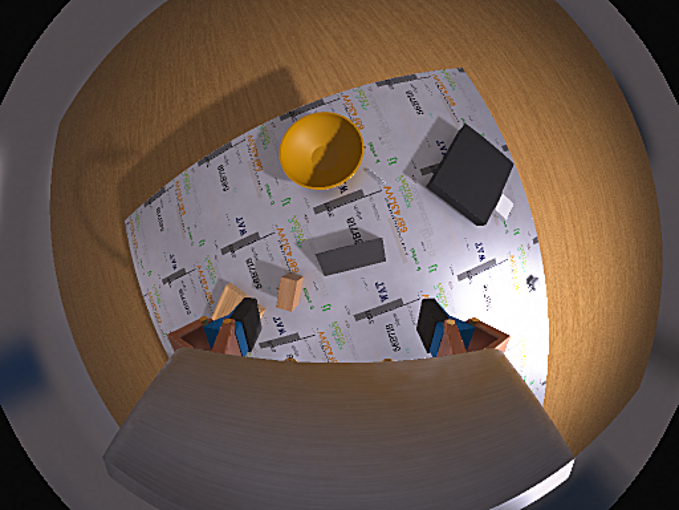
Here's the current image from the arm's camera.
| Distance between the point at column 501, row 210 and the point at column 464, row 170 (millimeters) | 132 |
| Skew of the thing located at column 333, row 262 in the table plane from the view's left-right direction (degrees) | 14 |
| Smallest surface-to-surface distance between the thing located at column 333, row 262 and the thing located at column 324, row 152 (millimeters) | 116 |
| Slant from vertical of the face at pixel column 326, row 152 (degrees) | 88 |
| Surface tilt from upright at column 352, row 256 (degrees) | 53 |
